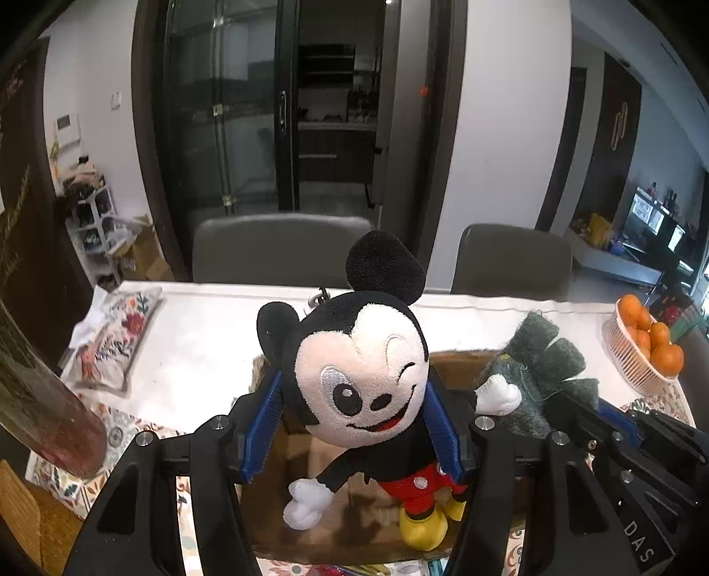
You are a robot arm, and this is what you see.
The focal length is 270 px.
Prompt: distance from pixel <558, 202> to pixel <205, 349>? In mm, please.
Response: 3093 mm

Prompt: What's the range from the camera to pixel <205, 349>? In mm, please.
Response: 373 mm

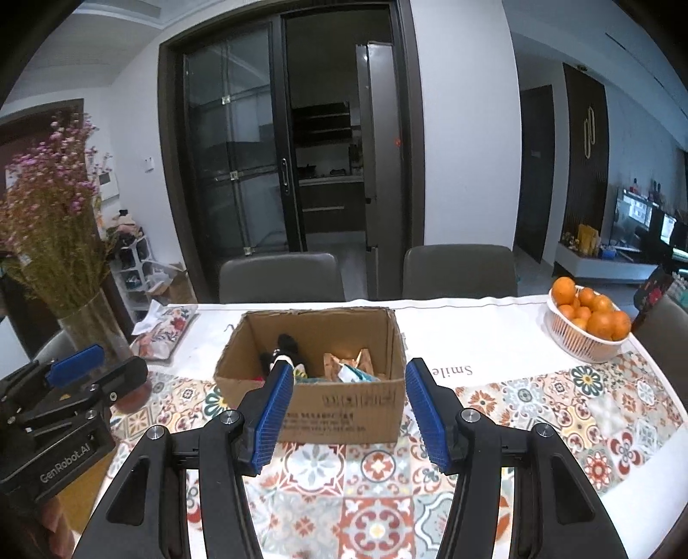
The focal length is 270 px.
Prompt: distance from pixel <300, 155> to pixel <343, 143>? In mm, please.
Response: 609 mm

Prompt: What's the range from the camera to pixel <422, 291>? In mm, please.
Response: 706 mm

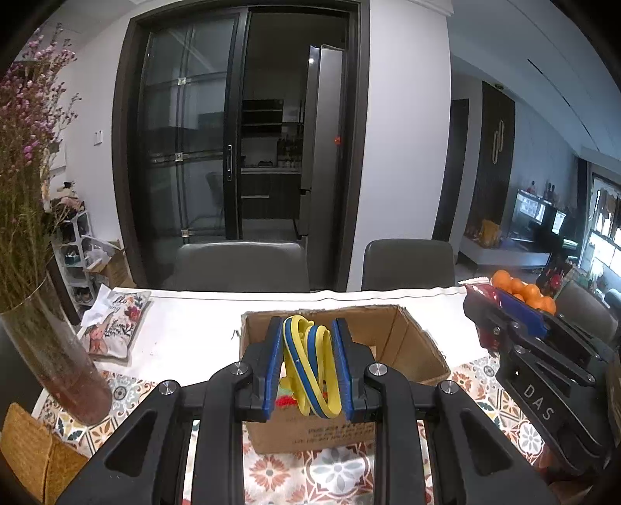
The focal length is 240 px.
Prompt: distance from pixel <273, 119> to pixel <290, 87>? In mm, please.
Response: 538 mm

Prompt: What's the range from the camera to pixel <290, 87>? In mm, please.
Response: 2603 mm

